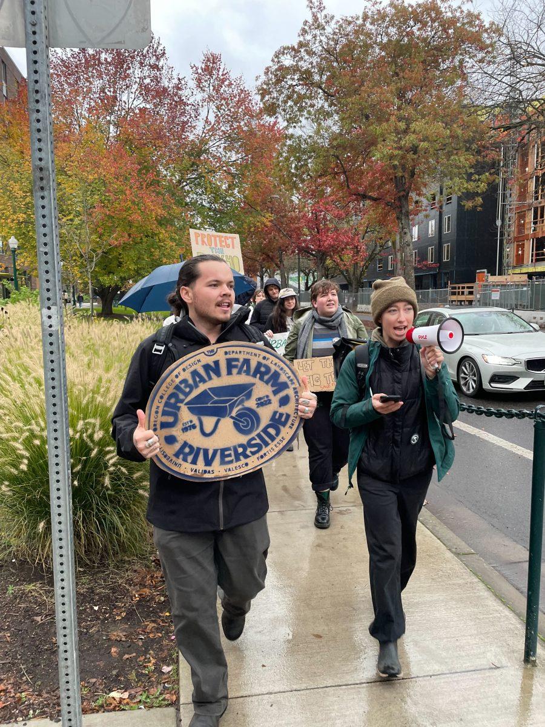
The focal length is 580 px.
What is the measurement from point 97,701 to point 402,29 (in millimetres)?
23799

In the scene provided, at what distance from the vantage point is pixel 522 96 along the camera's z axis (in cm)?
1842

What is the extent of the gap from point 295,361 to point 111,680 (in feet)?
8.83

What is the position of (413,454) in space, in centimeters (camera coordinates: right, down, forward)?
(70, 45, 288)

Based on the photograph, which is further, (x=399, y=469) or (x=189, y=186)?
(x=189, y=186)

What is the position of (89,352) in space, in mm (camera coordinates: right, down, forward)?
(-1584, -97, 5027)

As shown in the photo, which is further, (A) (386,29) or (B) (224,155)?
(B) (224,155)

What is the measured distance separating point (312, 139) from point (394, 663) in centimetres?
2328

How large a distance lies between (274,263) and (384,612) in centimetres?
5154

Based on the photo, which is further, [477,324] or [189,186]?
[189,186]

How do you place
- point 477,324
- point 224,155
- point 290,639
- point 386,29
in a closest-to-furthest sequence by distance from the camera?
point 290,639, point 477,324, point 386,29, point 224,155

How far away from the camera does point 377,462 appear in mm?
2891

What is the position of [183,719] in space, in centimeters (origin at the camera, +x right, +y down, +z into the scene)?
(-40, 160, 261)

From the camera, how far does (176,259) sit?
24797mm

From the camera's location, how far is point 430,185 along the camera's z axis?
31062mm

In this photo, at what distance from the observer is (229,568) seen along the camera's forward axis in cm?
260

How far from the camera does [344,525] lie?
473 centimetres

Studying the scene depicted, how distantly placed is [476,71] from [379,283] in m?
19.7

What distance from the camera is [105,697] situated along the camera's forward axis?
2771 mm

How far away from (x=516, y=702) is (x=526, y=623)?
15.1 inches

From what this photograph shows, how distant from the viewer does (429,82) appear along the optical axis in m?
20.9

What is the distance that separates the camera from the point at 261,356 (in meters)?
2.57

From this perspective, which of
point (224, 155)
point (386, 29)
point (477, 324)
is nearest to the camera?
point (477, 324)
